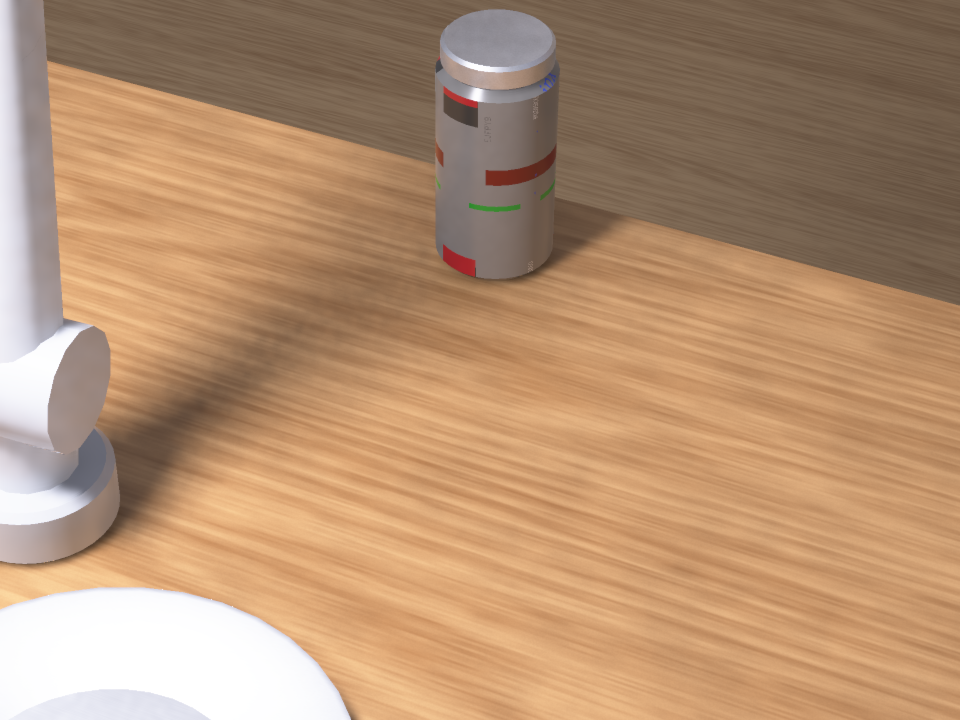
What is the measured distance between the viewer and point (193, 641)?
1055 mm

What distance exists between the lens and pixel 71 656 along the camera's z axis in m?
1.052

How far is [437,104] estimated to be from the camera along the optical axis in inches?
48.72

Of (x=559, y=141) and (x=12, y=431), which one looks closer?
(x=12, y=431)

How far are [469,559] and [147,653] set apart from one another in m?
0.170

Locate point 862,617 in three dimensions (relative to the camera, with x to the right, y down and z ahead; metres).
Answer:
(0.187, 0.126, 1.091)

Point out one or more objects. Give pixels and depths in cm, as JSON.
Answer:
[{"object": "jar", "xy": [496, 144], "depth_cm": 122.4}]

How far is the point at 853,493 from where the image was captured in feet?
3.802

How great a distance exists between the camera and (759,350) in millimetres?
1247

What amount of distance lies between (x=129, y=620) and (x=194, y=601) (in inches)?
1.26

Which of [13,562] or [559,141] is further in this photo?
[559,141]

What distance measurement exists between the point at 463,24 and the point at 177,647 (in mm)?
390

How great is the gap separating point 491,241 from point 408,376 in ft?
0.322

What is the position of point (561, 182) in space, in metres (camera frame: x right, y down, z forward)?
(0.093, -0.202, 2.531)

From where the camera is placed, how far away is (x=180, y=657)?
1.052 meters

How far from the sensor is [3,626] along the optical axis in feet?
3.462

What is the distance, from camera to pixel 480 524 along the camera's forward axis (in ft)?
3.734

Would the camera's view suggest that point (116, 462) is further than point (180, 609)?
Yes
